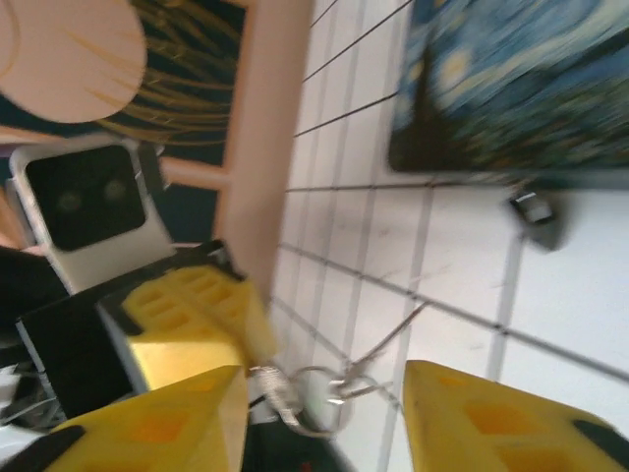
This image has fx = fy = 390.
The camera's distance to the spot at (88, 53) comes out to 644 millimeters.
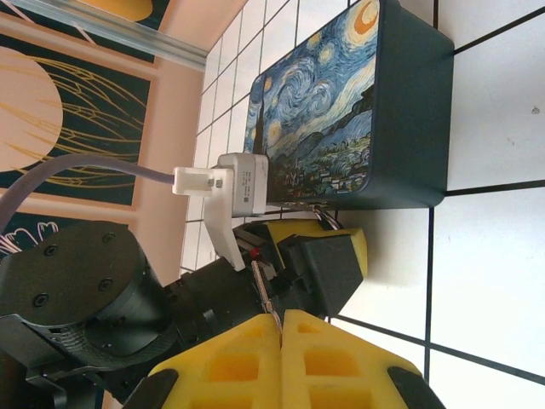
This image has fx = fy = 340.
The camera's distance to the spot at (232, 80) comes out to 623 millimeters.
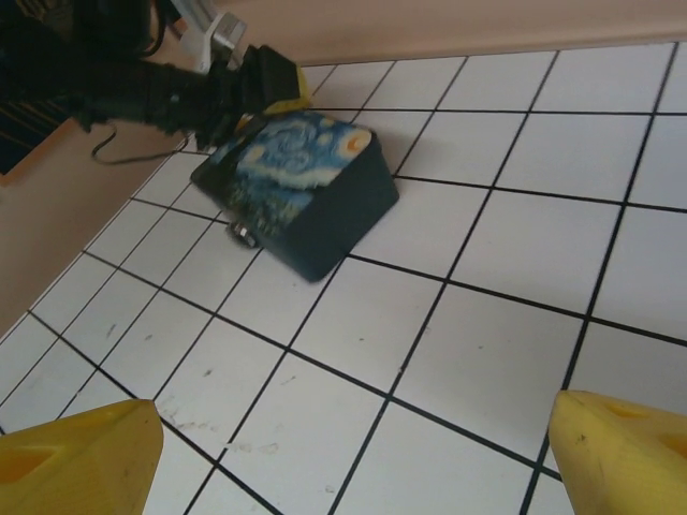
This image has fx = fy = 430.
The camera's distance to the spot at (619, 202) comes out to 312 millimeters.
